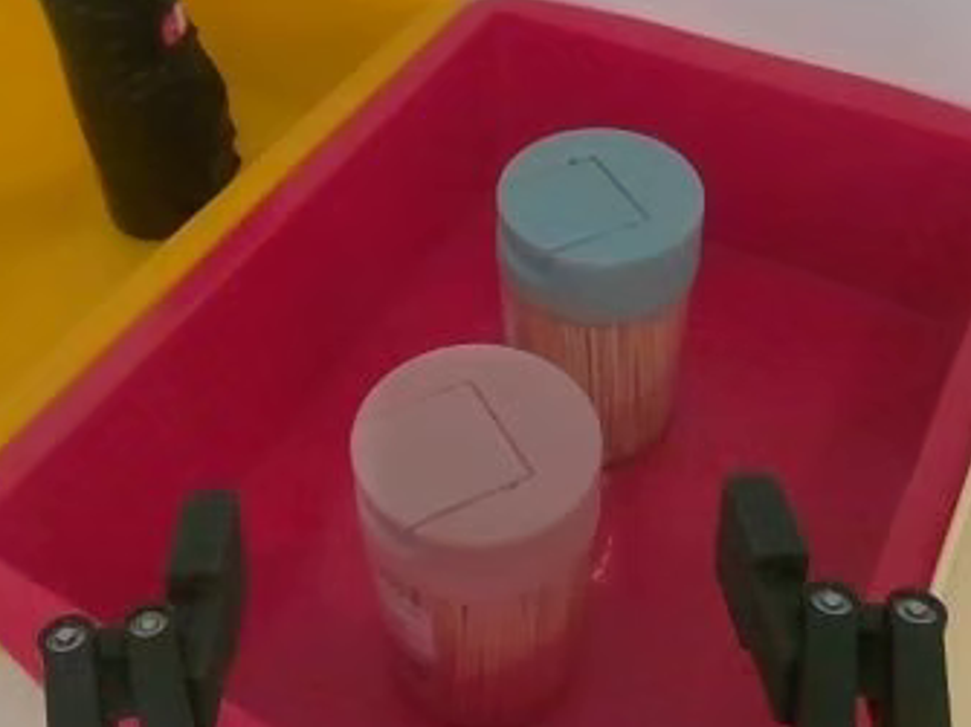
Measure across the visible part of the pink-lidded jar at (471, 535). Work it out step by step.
Actual size ~ 4.6 cm
Edges: (366, 535), (592, 535)
Size in the image = 592 - 366 = 226 px
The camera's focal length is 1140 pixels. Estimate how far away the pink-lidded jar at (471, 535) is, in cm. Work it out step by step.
Depth = focal length * actual size / size in the image = 1140 * 4.6 / 226 = 23.2 cm
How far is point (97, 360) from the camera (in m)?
0.273
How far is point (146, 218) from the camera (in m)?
0.389
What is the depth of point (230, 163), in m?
0.396
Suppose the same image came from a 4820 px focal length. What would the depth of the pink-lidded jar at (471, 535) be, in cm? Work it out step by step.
Depth = focal length * actual size / size in the image = 4820 * 4.6 / 226 = 98.1 cm
